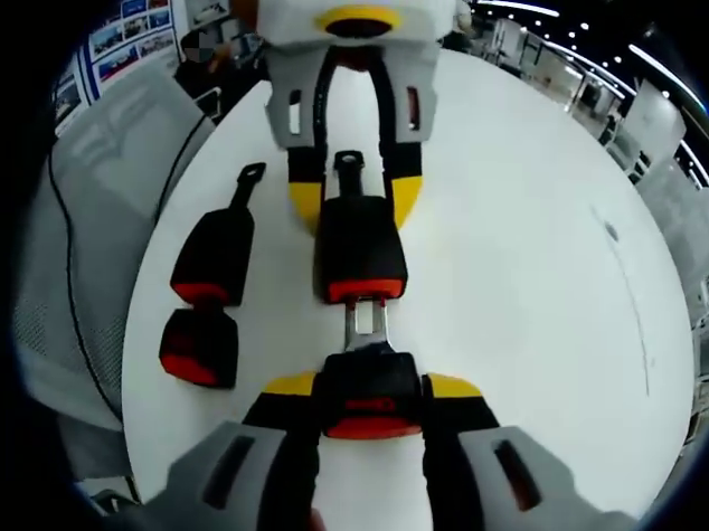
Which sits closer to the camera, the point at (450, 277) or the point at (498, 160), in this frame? Looks like the point at (450, 277).
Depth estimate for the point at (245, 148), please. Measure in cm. 24.7 cm, roughly.
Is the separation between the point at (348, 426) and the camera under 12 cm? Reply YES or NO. YES
